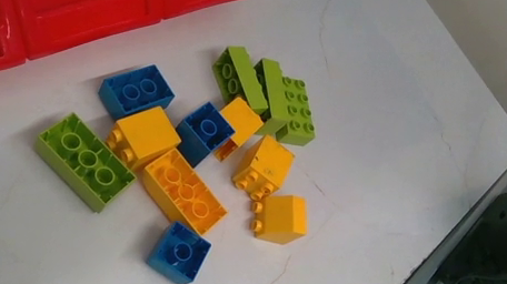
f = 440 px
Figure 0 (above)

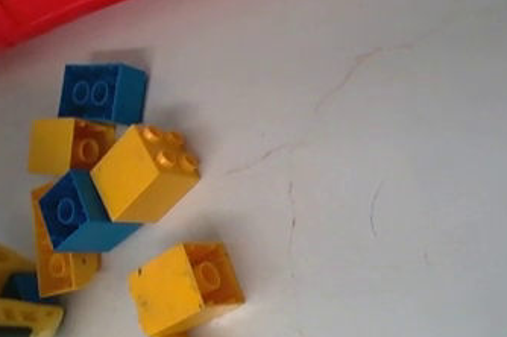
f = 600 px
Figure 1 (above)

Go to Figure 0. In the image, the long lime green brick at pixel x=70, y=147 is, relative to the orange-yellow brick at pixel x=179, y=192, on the left.
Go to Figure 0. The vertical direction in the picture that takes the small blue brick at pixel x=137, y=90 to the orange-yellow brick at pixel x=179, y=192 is down.
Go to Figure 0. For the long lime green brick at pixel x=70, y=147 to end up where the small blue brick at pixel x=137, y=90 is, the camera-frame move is 4cm right, 5cm up and 3cm forward.
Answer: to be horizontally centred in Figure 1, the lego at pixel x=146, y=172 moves right.
